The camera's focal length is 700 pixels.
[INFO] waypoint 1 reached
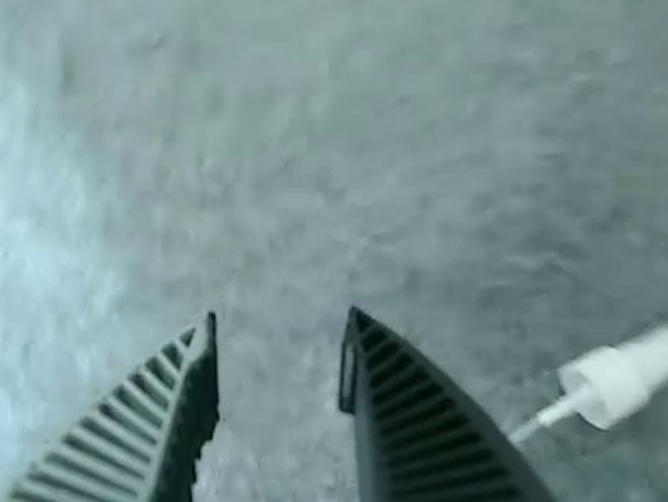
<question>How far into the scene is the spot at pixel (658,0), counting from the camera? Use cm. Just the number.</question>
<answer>31.5</answer>
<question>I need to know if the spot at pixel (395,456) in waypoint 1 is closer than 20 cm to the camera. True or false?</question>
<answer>true</answer>
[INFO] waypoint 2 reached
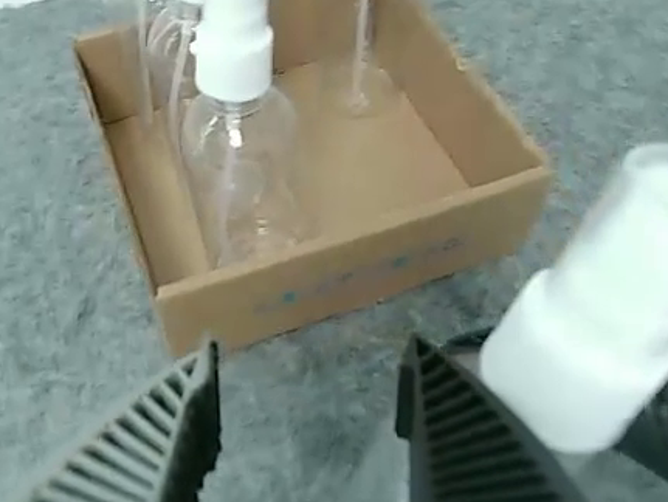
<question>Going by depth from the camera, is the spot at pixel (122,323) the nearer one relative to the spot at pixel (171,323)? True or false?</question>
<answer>false</answer>
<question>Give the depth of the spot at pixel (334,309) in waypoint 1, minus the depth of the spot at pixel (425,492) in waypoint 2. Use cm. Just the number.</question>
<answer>18.3</answer>
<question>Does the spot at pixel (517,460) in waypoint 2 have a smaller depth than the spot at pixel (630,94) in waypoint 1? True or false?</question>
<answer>true</answer>
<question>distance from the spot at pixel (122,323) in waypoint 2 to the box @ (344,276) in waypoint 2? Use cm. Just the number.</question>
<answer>10.2</answer>
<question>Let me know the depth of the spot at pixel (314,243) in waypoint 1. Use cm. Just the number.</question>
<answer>28.1</answer>
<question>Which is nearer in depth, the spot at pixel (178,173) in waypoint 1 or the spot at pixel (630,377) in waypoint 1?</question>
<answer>spot at pixel (630,377) in waypoint 1</answer>
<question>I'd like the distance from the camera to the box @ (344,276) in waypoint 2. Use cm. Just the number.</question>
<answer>26.5</answer>
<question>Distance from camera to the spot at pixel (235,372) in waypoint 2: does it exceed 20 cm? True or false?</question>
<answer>true</answer>
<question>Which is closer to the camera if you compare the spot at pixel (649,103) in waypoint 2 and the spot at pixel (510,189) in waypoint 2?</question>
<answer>spot at pixel (510,189) in waypoint 2</answer>
